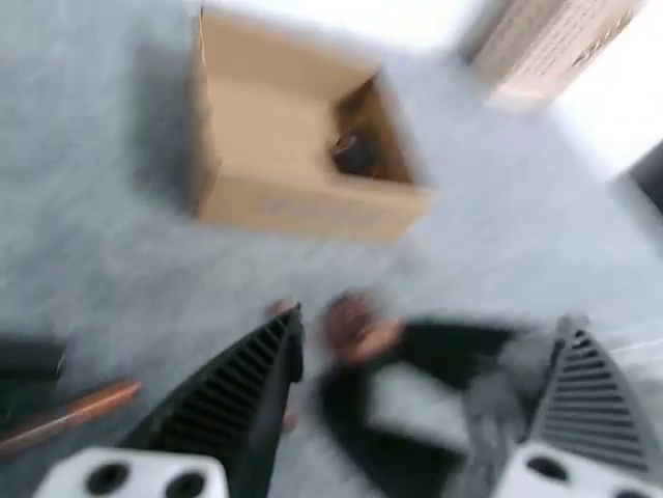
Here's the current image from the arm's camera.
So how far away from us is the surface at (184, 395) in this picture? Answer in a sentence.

The surface at (184, 395) sits 3.6 inches from the camera.

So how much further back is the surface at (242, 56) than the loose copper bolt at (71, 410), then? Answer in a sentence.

The distance from the camera to the surface at (242, 56) minus the distance to the loose copper bolt at (71, 410) comes out to 6.4 inches.

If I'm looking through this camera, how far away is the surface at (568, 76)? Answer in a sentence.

The z-distance from the camera to the surface at (568, 76) is 25.9 inches.

